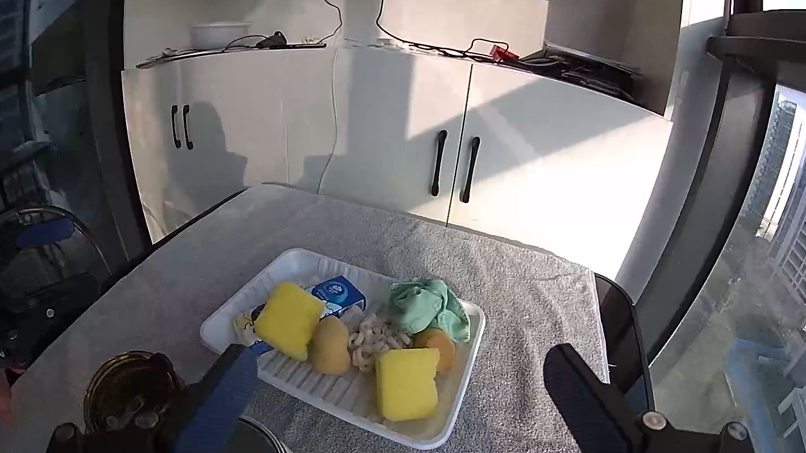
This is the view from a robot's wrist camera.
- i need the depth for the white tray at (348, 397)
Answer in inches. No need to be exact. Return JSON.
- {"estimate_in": 12}
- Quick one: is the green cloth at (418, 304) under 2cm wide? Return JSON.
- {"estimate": false}
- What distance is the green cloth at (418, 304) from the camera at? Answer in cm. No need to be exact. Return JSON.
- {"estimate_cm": 34}
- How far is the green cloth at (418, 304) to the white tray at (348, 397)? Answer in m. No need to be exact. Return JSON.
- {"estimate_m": 0.12}
